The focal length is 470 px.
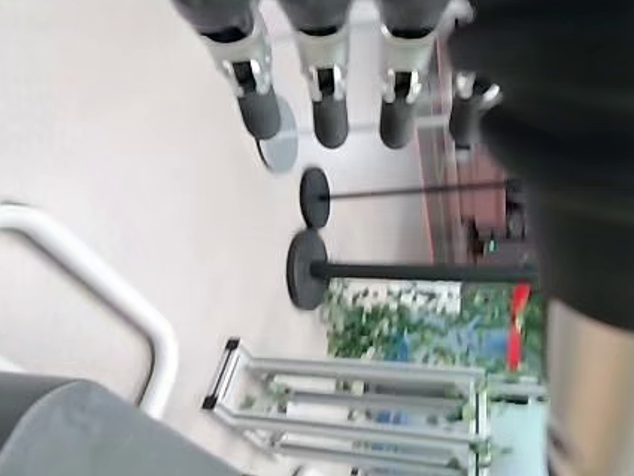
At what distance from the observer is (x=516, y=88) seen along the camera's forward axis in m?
0.07

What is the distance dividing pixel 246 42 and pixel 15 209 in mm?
689

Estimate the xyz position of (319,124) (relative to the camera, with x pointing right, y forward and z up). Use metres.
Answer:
(0.002, 0.206, 0.049)

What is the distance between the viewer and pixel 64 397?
299mm

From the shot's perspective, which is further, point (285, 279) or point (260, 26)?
point (285, 279)

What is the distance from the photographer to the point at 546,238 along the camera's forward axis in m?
0.07

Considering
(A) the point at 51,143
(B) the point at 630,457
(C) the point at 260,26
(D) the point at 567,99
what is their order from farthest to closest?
1. (A) the point at 51,143
2. (C) the point at 260,26
3. (B) the point at 630,457
4. (D) the point at 567,99

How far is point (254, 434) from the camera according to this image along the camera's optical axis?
1.12 m

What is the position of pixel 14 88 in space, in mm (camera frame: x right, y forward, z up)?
(-432, 762, 214)

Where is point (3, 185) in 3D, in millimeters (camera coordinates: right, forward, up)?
(-434, 734, 71)

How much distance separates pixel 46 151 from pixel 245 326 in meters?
0.59

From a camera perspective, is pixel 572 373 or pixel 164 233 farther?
pixel 164 233

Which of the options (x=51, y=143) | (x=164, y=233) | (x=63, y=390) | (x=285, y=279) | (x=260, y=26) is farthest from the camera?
(x=285, y=279)

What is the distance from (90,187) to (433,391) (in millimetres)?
753

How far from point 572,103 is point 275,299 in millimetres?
1311

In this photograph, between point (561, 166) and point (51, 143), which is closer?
point (561, 166)

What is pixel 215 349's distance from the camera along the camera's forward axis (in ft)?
3.59

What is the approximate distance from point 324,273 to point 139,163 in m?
0.71

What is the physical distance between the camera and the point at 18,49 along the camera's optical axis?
77.2cm

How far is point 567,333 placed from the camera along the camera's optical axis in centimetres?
8.0

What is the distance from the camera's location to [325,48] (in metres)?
0.15

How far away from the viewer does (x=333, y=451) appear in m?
1.10

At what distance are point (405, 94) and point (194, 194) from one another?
96.3cm
